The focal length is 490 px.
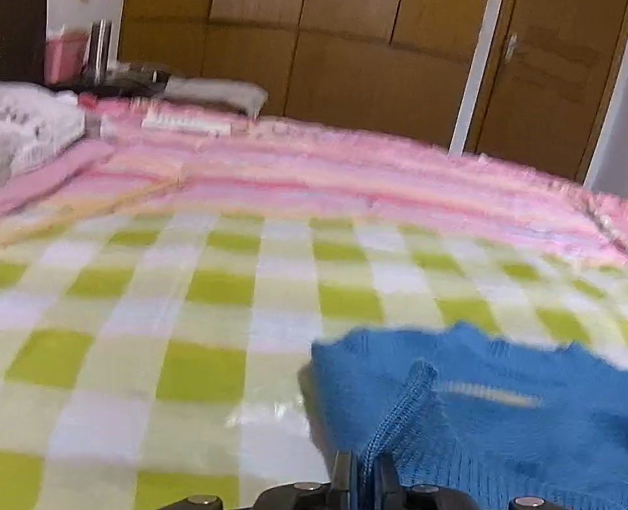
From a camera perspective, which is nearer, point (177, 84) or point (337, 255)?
point (337, 255)

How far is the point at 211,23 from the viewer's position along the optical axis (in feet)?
6.627

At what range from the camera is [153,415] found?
0.262 m

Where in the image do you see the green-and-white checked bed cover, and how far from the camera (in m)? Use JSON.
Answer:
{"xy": [152, 355], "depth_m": 0.308}

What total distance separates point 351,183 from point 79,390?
59.3 centimetres

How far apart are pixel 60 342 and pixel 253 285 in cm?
17.2

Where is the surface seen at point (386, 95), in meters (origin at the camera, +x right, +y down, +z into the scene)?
(0.326, -0.766, 2.198)

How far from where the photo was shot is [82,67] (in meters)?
1.352

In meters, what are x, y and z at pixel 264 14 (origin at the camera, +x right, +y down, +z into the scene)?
(-0.245, -1.109, 2.014)

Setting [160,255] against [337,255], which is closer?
[160,255]

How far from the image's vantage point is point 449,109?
224.4cm

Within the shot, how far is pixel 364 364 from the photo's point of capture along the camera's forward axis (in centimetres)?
30.1

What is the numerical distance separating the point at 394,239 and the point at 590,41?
9.439 ft

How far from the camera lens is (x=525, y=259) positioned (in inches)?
23.24

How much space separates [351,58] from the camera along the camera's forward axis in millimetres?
2116

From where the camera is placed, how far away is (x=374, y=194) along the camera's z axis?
750mm

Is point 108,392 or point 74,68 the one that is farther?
point 74,68

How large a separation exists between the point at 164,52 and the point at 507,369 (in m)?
2.201

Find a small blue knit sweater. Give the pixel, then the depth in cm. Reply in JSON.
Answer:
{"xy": [542, 420], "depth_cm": 27.0}
